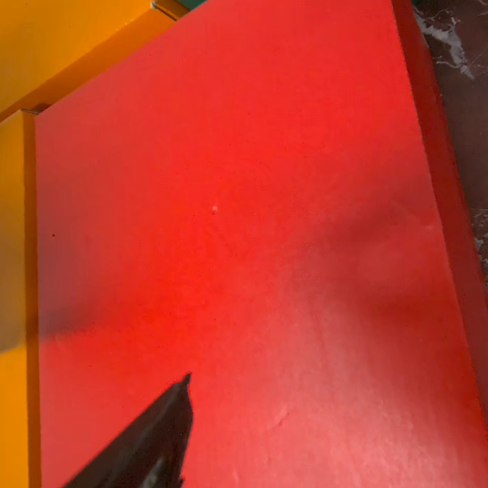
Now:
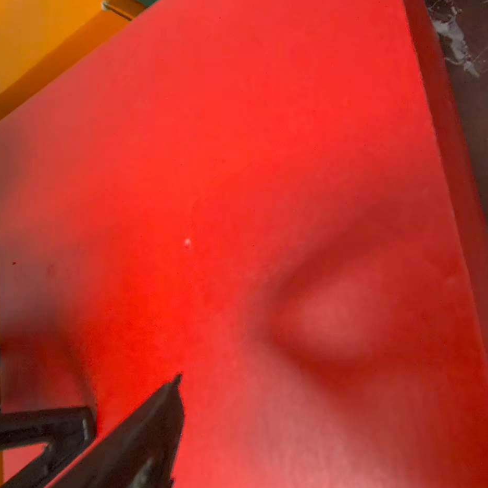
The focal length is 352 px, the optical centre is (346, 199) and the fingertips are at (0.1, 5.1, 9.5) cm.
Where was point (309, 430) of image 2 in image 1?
[314, 354]
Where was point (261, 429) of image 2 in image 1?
[275, 355]
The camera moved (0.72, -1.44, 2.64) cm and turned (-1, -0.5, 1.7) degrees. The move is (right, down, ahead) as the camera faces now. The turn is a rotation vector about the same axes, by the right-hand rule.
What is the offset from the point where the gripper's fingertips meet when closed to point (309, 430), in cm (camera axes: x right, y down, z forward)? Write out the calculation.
Same point in image 1: (314, 354)
Lens distortion: small
Without the rotation = (314, 354) rotated by (1, 0.5, -1.7) degrees = (322, 347)
Shift in y = 347 - 430 = -83 px
Pixels from centre = 347 - 199 = 148 px
Depth = (focal length * move down - pixels from centre * move ahead) / shift = (352 * (-1.44) - 148 * 2.64) / (-83) = (-506.88 - 390.72) / (-83) = -897.6 / (-83) = 10.8 cm
Right of the camera ≈ -1.2 cm
Down from the camera ≈ 6.7 cm
From the fingertips = (right, down, depth) - fingertips = (-1.2, 6.7, 10.8) - (0.1, 5.1, 9.5) = (-1.3, 1.6, 1.3) cm
If I closed now, would that point be between the fingertips? no
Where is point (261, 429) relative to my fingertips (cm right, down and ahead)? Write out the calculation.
Same point in image 1: (275, 355)
Lens distortion: small
Without the rotation = (275, 355) rotated by (1, 0.5, -1.7) degrees = (283, 349)
Shift in y = 349 - 429 = -80 px
Pixels from centre = 349 - 199 = 150 px
Depth = (focal length * move down - pixels from centre * move ahead) / shift = (352 * (-1.44) - 150 * 2.64) / (-80) = (-506.88 - 396) / (-80) = -902.88 / (-80) = 11.3 cm
Right of the camera ≈ -2.7 cm
Down from the camera ≈ 6.9 cm
From the fingertips = (right, down, depth) - fingertips = (-2.7, 6.9, 11.3) - (0.1, 5.1, 9.5) = (-2.8, 1.8, 1.8) cm
If I closed now, would that point be between the fingertips? no
